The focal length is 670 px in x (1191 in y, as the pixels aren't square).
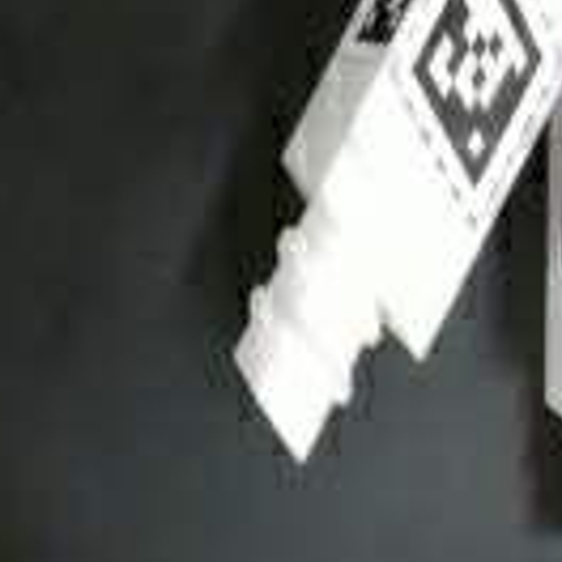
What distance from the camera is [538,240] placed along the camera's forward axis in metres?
0.173

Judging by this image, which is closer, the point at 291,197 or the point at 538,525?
the point at 291,197

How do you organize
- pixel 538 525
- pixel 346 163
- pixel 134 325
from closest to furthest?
1. pixel 346 163
2. pixel 134 325
3. pixel 538 525

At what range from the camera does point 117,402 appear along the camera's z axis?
0.149 meters

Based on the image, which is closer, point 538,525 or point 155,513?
point 155,513

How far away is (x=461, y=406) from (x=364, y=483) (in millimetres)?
28

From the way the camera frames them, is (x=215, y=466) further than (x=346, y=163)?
Yes

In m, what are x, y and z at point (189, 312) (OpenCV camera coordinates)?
(-0.021, 0.004, 0.151)

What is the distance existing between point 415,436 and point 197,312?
0.058 meters

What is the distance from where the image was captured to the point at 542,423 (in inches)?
7.03

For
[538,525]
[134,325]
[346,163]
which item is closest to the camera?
[346,163]

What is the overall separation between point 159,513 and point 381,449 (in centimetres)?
5.5

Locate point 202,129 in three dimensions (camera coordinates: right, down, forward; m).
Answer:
(-0.017, -0.019, 0.148)

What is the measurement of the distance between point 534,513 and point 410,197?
0.081 metres

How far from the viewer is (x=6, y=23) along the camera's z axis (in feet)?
0.445

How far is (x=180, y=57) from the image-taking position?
14.5 centimetres

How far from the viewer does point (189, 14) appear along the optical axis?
0.474 feet

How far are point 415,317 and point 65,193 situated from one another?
0.074 metres

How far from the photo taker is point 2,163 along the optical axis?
138 mm

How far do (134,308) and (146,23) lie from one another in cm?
3.5

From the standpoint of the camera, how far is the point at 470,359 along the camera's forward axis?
171 millimetres

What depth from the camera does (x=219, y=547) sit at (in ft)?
0.523

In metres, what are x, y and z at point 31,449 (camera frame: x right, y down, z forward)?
(-0.054, 0.021, 0.146)
